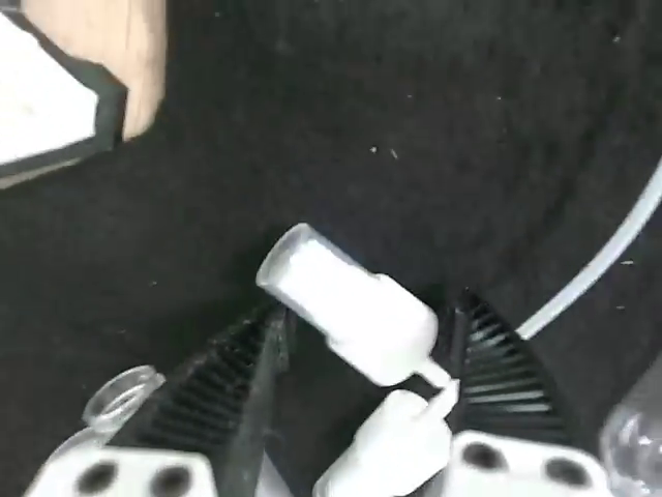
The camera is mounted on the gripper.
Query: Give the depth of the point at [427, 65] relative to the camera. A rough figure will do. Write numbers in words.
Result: Eleven centimetres.
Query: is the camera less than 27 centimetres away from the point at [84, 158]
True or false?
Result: True.
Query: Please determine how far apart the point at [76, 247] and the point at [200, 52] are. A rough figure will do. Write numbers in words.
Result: Six centimetres.
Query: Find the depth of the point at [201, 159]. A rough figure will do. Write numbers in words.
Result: Eleven centimetres.
